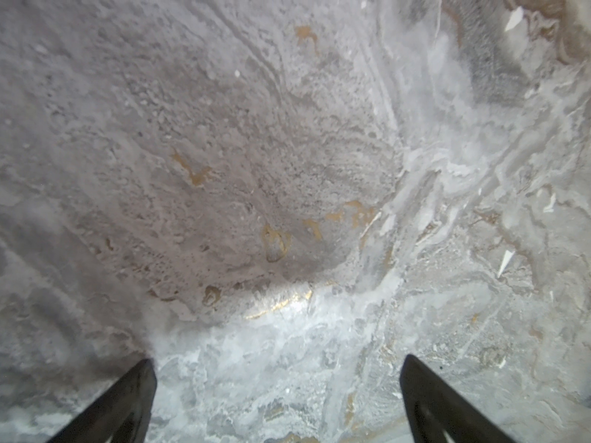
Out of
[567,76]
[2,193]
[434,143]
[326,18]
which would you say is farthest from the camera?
[567,76]

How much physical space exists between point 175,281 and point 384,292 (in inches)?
4.14

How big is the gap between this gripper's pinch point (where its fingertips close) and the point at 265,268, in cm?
3.6

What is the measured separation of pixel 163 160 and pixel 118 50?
3.1cm

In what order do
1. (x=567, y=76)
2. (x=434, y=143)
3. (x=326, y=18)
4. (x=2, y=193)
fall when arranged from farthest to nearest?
(x=567, y=76) → (x=434, y=143) → (x=326, y=18) → (x=2, y=193)

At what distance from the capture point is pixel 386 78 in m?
0.108

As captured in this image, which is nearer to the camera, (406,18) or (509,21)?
(406,18)

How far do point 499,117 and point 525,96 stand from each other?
0.069ft

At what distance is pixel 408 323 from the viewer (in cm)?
15.2

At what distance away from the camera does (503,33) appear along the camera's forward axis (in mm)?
129

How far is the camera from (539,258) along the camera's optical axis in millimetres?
192

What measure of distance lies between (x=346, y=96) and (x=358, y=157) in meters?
0.024

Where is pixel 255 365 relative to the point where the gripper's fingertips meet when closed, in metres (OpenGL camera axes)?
(-0.012, -0.011, -0.020)

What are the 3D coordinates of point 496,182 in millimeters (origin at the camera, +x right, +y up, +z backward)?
(116, 21, -153)

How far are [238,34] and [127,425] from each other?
0.125 meters

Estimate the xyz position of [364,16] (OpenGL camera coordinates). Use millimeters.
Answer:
(26, 74, -98)

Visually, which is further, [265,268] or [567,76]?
[567,76]

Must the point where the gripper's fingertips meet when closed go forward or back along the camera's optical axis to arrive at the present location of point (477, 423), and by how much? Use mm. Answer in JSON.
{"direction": "back", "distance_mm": 29}

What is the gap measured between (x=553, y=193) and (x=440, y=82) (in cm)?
12.9

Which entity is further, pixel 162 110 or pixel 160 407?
pixel 160 407

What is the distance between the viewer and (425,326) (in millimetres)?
159

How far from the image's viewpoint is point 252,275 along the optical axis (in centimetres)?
10.4

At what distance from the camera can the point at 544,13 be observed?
0.136 meters

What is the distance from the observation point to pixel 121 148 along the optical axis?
0.075 meters

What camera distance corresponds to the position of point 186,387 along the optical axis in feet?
0.337

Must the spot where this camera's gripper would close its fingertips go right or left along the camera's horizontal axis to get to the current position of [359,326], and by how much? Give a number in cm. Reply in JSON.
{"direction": "right", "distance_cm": 4.1}

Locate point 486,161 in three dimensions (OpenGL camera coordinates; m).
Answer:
(0.104, 0.031, -0.145)
